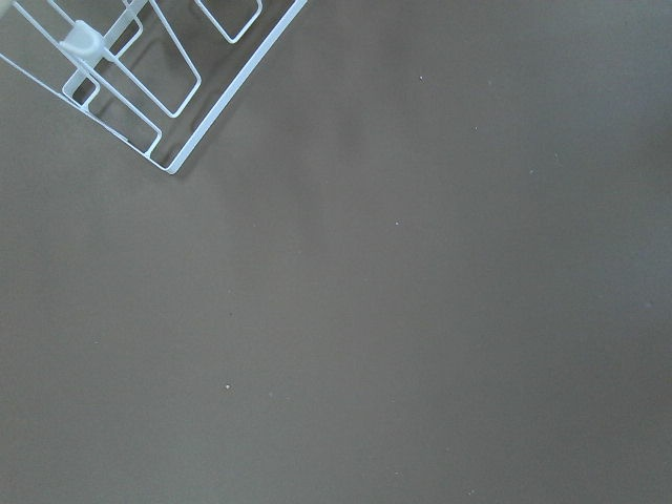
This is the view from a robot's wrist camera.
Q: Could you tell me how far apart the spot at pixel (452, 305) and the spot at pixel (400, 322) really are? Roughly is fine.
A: 5 cm
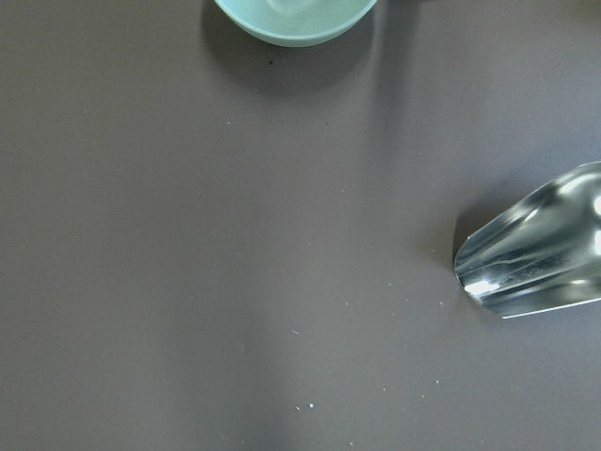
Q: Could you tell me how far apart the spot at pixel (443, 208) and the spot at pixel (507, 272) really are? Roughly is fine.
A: 7 cm
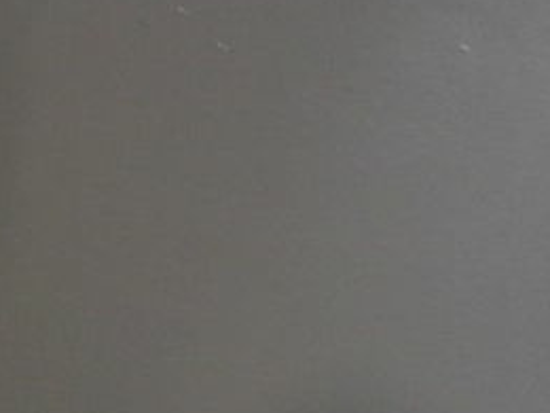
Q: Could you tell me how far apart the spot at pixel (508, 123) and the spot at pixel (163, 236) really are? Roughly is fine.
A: 13 cm
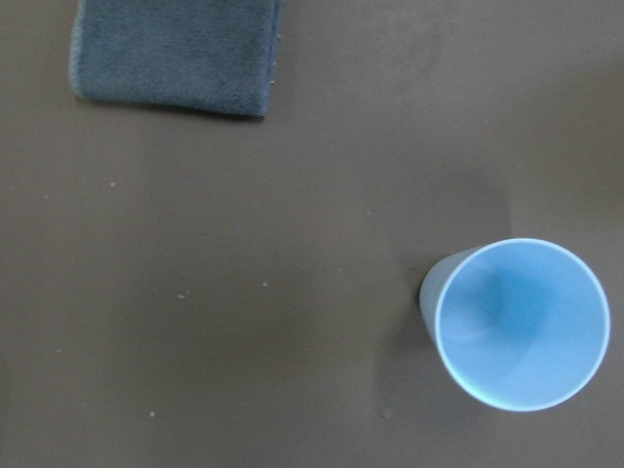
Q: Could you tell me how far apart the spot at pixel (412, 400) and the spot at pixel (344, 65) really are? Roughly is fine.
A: 22 cm
